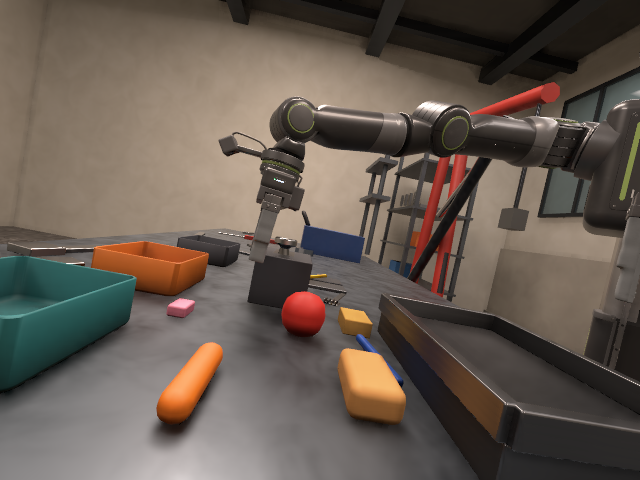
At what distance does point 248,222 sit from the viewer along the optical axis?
5.034 meters

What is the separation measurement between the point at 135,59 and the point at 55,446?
243.69 inches

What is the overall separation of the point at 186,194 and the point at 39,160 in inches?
92.37

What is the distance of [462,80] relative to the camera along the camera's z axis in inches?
200.98

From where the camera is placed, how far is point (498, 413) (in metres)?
0.180

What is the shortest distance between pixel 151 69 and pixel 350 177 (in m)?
3.650

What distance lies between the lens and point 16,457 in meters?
0.146

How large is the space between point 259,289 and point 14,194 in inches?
253.90

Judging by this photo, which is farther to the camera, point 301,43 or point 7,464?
point 301,43

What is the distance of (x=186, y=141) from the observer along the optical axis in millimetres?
4901

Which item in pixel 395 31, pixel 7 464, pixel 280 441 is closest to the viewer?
pixel 7 464

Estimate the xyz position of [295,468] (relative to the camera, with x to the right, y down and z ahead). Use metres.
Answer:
(-0.014, 0.132, 0.173)

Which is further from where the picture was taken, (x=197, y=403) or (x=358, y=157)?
(x=358, y=157)

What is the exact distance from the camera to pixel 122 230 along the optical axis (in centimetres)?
492.3

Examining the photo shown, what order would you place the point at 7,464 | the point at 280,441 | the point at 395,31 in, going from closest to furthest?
the point at 7,464 < the point at 280,441 < the point at 395,31

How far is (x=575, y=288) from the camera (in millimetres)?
3775

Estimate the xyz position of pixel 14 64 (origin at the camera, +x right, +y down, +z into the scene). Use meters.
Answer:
(-4.456, -2.560, 4.359)

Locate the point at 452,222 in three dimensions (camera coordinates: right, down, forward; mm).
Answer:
(1188, -157, 2678)

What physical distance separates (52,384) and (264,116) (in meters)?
5.262

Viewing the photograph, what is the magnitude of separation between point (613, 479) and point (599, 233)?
722 millimetres

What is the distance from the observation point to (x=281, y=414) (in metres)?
0.218

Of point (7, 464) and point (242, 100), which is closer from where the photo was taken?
point (7, 464)

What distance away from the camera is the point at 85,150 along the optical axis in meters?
4.818
